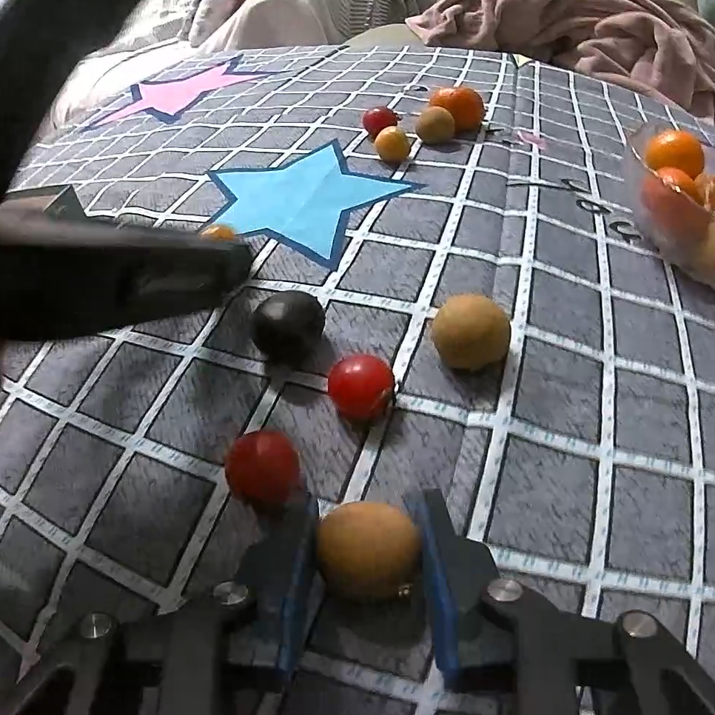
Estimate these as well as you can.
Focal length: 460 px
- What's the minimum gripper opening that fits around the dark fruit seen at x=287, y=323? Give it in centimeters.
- 2.6 centimeters
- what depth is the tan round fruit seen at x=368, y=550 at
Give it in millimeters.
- 100 millimeters
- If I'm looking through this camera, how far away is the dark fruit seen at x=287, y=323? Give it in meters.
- 0.150 meters
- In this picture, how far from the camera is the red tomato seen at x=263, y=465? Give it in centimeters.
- 12.3 centimeters
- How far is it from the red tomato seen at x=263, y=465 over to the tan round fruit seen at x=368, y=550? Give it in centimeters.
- 4.0 centimeters
